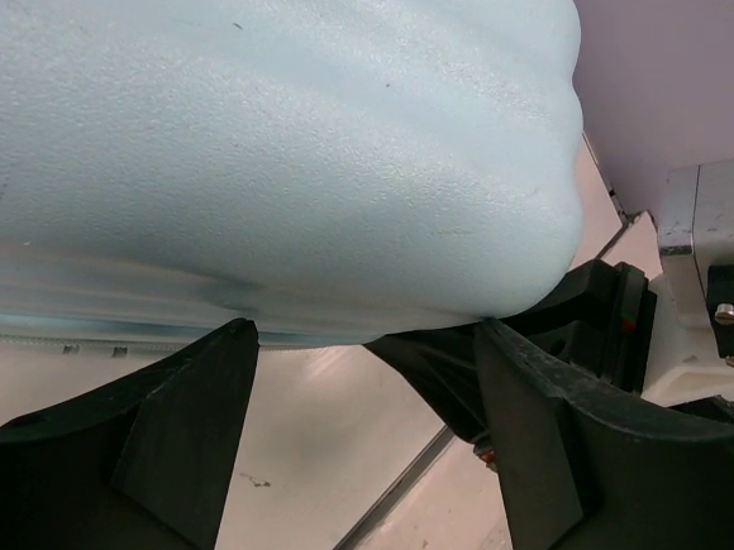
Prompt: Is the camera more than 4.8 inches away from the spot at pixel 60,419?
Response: No.

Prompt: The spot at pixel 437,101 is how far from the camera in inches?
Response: About 4 inches.

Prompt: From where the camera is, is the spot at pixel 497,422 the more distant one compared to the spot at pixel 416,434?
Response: No.

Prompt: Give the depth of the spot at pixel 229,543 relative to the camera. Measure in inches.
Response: About 12 inches.

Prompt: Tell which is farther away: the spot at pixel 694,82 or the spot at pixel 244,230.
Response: The spot at pixel 694,82.

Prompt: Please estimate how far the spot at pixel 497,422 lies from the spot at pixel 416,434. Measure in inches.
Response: About 11 inches.

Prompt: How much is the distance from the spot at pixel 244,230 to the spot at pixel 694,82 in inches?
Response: About 25 inches.

